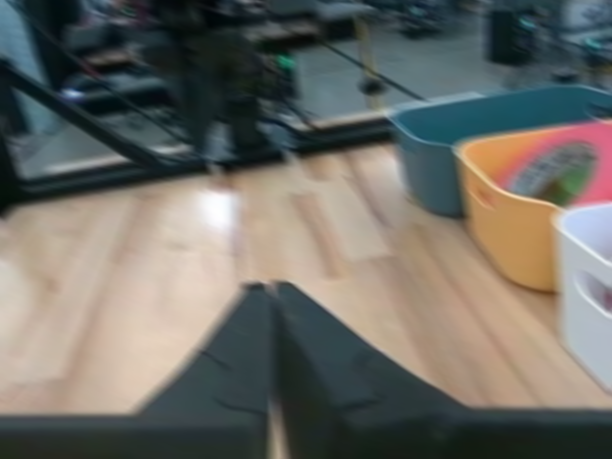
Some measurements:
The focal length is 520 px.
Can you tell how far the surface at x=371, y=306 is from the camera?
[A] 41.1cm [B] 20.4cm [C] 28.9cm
A

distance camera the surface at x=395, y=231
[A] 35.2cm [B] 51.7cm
B

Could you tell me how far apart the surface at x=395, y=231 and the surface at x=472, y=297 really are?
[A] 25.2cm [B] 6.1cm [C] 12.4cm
C

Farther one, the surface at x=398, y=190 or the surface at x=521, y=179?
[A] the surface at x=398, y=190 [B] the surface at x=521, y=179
A

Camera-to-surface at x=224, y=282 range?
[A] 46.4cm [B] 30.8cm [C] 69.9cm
A

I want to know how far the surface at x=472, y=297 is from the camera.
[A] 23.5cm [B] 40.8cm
B

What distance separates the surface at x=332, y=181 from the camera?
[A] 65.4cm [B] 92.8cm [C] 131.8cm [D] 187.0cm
A

